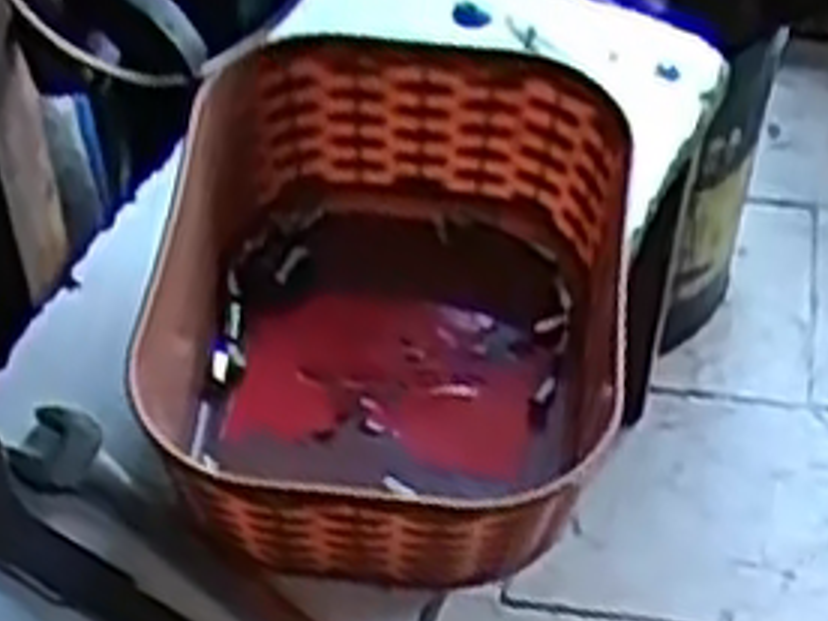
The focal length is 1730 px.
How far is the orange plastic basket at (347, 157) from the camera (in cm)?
62.8
